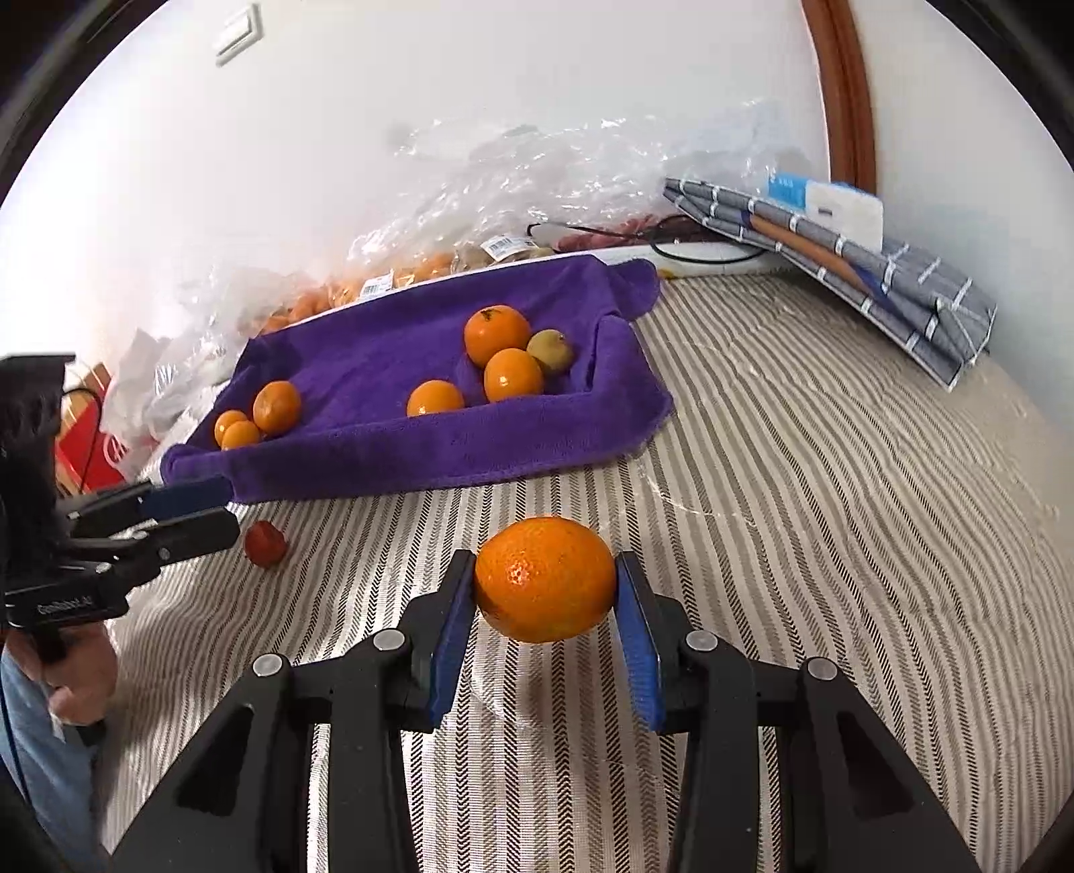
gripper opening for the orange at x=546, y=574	3.7 centimetres.
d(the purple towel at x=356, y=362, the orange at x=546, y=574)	30.4 centimetres.
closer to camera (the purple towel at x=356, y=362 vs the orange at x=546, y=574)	The orange.
